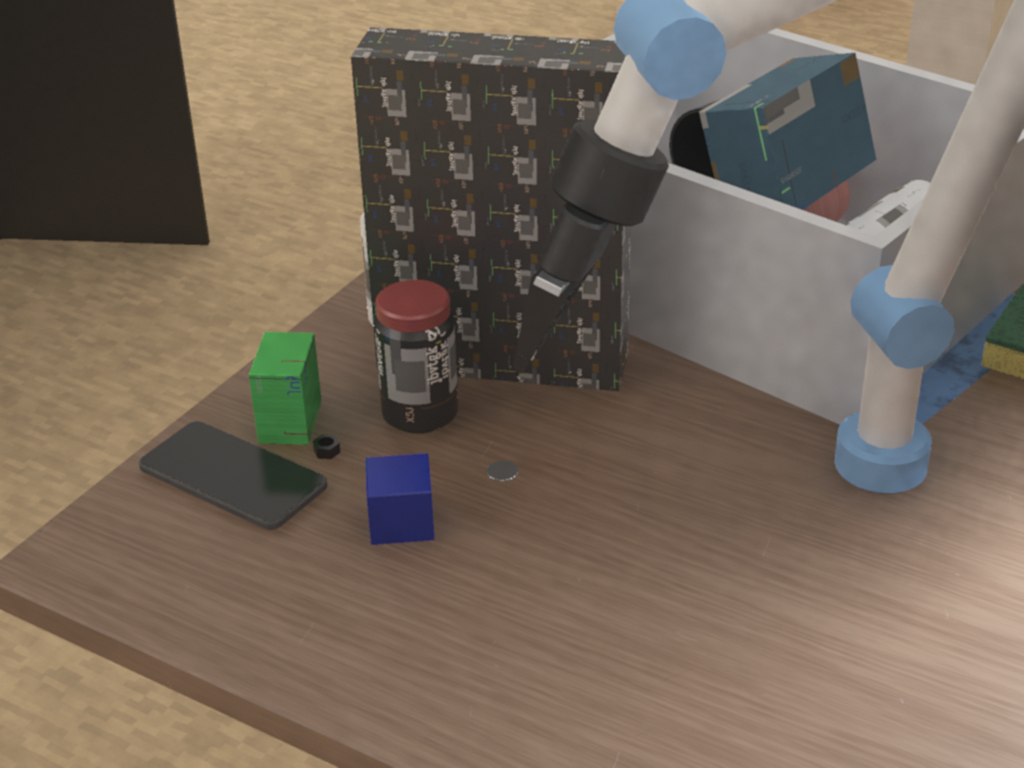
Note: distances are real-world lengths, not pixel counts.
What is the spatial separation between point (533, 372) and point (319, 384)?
7.01 inches

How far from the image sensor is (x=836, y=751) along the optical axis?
1017 millimetres

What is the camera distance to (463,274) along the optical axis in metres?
1.304

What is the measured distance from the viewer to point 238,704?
1.075m

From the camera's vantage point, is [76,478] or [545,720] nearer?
[545,720]

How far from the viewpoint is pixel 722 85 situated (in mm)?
1586

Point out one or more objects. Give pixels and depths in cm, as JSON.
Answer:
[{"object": "box", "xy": [486, 189], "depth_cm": 125.5}, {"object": "jar", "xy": [416, 356], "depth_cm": 125.0}]

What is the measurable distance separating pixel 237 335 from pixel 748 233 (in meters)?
1.885

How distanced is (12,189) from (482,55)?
2287 millimetres

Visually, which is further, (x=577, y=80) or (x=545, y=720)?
(x=577, y=80)

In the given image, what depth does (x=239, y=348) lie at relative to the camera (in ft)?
9.789

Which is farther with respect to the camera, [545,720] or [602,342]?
[602,342]

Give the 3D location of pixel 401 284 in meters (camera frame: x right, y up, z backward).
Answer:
(-0.087, 0.079, -1.272)

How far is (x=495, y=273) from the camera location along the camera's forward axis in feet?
4.257

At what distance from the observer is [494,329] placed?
1.329 meters

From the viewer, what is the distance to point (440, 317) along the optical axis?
1.244 meters

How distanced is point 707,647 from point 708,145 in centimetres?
45.2

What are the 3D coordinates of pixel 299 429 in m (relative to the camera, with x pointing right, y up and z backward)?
(-0.169, -0.036, -1.282)
